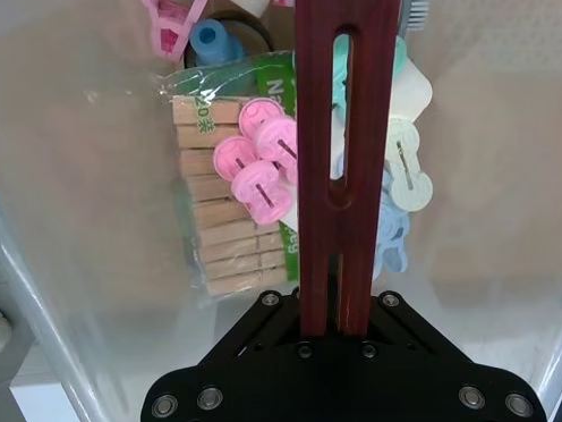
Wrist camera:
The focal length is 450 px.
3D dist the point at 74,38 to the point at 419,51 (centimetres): 21.4
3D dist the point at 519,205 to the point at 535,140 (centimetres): 5.8
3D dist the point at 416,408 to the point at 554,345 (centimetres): 40.1
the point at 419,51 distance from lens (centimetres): 28.5
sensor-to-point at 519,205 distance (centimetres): 35.6
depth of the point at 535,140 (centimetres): 32.4
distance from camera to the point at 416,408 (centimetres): 10.6
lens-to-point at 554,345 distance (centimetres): 42.3
